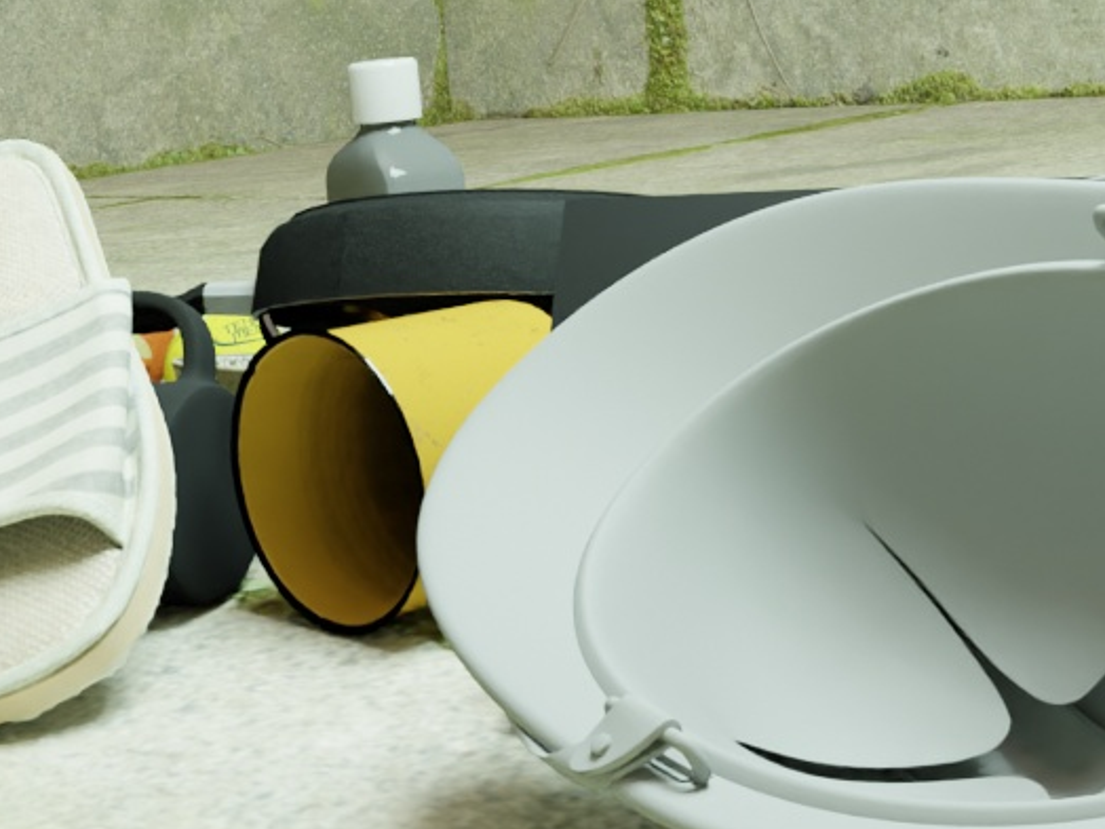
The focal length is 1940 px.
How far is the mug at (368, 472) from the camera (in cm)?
65.8
